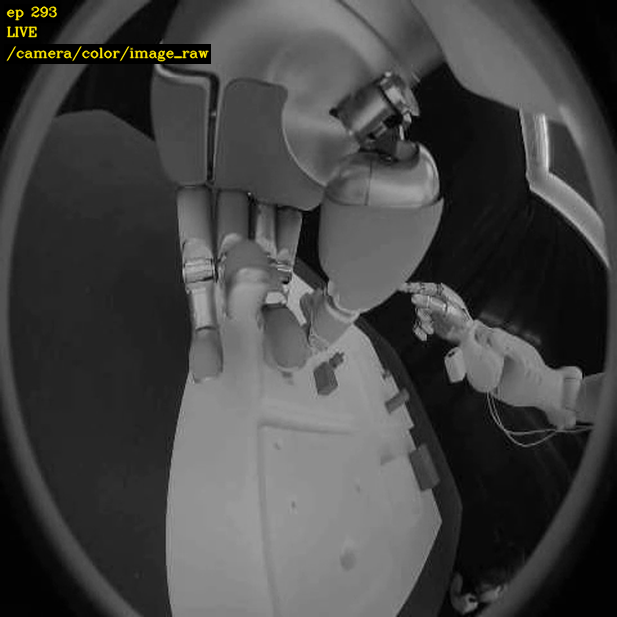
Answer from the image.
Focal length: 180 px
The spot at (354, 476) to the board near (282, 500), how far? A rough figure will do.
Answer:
About 8 cm
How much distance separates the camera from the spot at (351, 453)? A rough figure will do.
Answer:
About 15 cm
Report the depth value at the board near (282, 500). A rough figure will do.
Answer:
About 8 cm
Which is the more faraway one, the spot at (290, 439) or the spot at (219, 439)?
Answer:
The spot at (290, 439)
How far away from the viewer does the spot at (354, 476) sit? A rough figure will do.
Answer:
About 13 cm
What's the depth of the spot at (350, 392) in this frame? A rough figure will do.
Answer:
About 22 cm
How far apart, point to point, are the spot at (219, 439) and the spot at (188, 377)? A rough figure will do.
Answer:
About 4 cm
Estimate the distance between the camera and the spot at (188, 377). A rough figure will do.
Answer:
About 10 cm
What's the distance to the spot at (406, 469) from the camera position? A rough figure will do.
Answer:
About 19 cm
